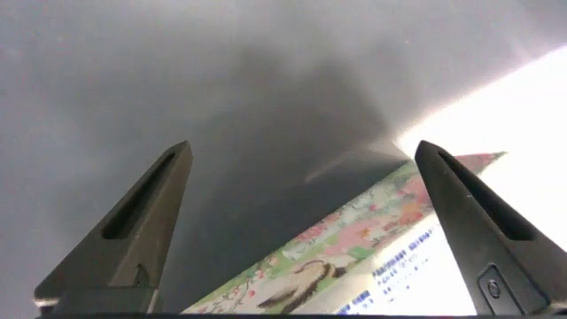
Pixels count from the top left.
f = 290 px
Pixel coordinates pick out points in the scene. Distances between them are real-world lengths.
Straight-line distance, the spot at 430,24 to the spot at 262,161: 14.0 cm.
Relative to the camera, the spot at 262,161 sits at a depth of 15.7 cm.
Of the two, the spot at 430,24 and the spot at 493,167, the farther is the spot at 430,24.
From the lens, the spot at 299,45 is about 15.9 cm away.
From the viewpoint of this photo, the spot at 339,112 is 16.9 cm away.
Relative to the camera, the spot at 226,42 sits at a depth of 14.7 cm.
